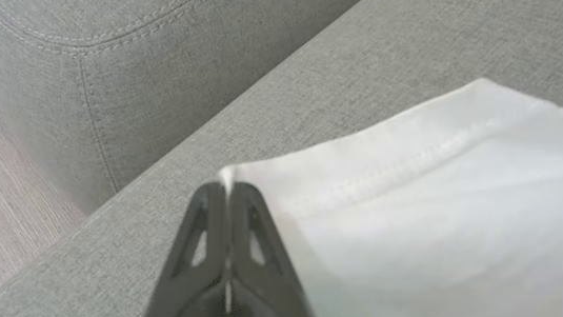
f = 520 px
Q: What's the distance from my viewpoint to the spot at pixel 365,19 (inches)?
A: 10.2 inches, roughly.
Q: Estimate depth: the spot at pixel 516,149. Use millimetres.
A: About 176 millimetres from the camera.
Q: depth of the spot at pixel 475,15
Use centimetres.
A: 23.5 centimetres.
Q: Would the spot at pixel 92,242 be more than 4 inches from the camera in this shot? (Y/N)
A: Y.
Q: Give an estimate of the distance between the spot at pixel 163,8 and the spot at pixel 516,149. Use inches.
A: About 8.6 inches, straight-line.
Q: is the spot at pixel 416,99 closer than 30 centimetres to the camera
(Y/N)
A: Y.
